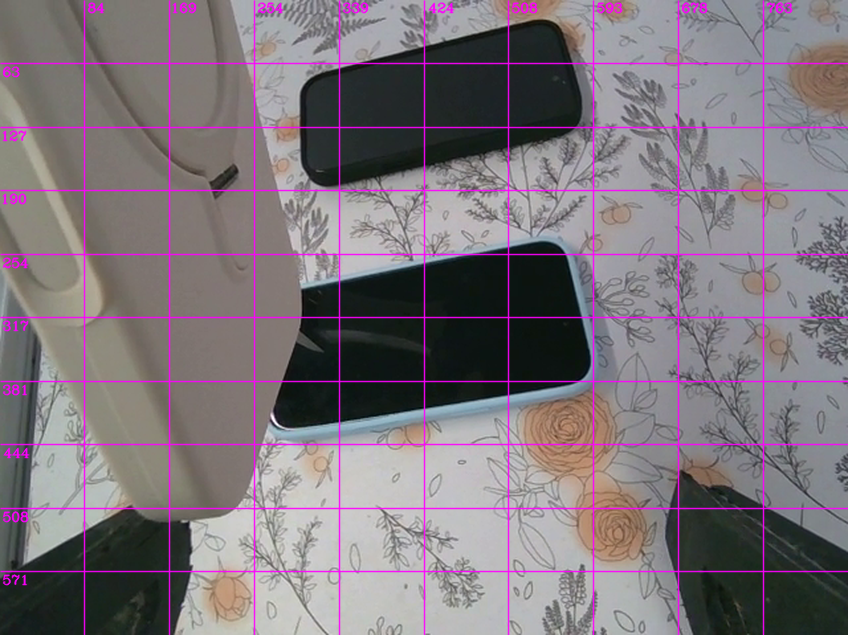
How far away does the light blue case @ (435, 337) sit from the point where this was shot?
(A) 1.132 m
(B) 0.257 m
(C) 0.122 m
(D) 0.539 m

B

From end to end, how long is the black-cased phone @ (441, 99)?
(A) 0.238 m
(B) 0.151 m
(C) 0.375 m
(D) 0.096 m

B

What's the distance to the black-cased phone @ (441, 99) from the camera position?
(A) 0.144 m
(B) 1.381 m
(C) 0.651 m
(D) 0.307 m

D

